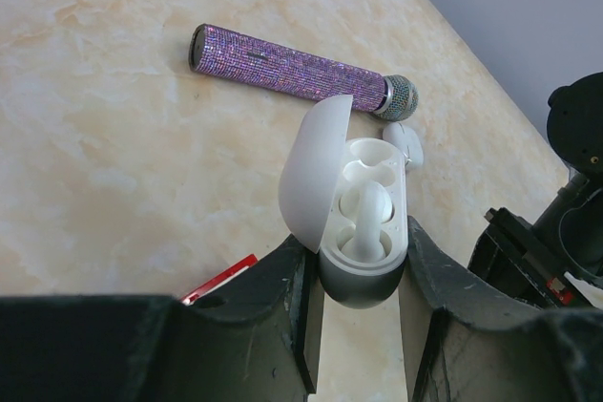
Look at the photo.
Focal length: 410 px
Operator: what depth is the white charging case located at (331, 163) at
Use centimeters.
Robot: 10.4 centimeters
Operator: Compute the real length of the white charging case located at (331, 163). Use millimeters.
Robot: 58 millimeters
